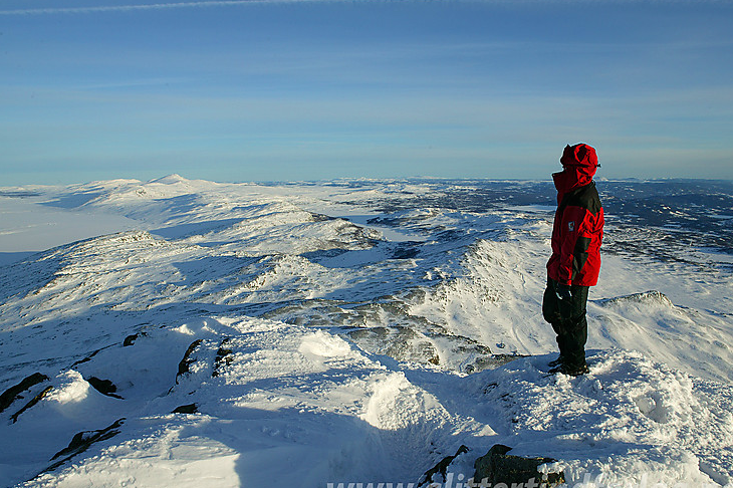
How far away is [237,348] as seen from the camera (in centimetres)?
709

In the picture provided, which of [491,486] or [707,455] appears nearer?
[491,486]

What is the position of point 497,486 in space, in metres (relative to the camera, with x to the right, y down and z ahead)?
(1.05, 1.94, 3.31)

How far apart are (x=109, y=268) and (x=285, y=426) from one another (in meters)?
34.5

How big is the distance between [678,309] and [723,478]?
92.0 ft

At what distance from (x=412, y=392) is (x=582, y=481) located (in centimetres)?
311

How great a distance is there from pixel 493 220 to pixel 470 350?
65.9m

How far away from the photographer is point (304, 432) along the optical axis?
4587 millimetres

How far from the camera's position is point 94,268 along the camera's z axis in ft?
107

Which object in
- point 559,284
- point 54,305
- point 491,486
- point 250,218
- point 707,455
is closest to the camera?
point 491,486

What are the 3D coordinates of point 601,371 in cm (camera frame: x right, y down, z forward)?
(338, 184, 604)

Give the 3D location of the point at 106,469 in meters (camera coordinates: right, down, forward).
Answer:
(-2.29, 1.99, 3.54)

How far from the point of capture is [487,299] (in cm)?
2735

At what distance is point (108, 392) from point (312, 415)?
5.24 m

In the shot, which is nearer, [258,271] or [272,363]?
[272,363]

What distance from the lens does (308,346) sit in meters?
7.61

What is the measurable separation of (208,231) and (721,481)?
6840 cm

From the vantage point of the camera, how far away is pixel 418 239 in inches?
2592

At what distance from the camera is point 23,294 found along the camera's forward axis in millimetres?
27638

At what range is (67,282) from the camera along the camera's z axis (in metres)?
29.2

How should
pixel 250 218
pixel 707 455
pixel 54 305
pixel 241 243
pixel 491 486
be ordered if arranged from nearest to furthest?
pixel 491 486 < pixel 707 455 < pixel 54 305 < pixel 241 243 < pixel 250 218

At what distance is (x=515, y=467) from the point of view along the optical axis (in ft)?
10.8
